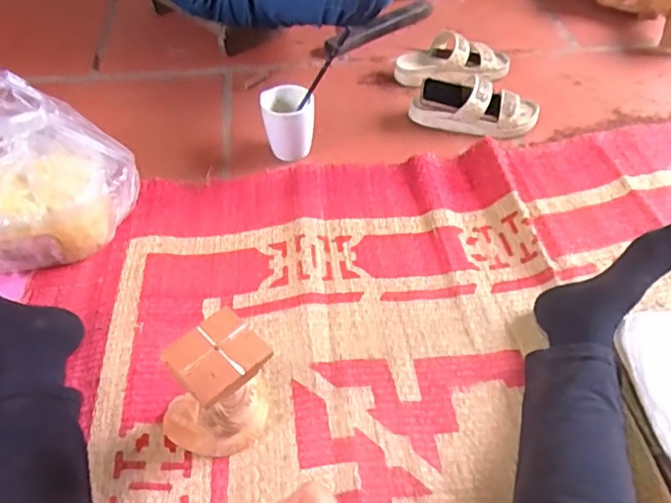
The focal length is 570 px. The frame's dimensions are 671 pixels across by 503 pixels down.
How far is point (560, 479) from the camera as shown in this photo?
1.757ft

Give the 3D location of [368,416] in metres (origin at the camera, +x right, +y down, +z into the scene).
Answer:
(0.038, 0.190, 0.660)

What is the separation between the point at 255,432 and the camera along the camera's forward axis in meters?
0.637

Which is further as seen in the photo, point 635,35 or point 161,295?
point 635,35

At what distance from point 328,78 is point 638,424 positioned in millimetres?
773

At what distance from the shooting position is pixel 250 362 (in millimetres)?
515

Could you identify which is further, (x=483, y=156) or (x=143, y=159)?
(x=143, y=159)

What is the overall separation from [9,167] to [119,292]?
21.7cm

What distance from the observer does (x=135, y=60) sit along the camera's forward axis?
1.137 metres

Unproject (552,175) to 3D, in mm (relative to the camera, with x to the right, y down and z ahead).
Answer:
(354, -123, 934)

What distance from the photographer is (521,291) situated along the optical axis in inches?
30.70

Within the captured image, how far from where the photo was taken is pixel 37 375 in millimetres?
633

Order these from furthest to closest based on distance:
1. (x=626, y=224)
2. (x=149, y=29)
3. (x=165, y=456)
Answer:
(x=149, y=29), (x=626, y=224), (x=165, y=456)

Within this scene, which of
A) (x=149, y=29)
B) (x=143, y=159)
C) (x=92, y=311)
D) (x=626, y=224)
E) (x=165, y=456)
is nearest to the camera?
(x=165, y=456)

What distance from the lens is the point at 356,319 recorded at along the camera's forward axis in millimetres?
749

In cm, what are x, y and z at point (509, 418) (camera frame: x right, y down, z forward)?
(19.8, 19.0, 65.3)

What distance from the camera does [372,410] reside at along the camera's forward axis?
665mm

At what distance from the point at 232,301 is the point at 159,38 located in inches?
27.39

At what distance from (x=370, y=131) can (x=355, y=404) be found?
0.534 metres

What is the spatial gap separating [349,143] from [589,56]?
57.3 cm

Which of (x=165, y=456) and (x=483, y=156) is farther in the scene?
(x=483, y=156)

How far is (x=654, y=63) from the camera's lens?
3.785 feet

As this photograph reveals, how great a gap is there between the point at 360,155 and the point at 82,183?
17.48 inches
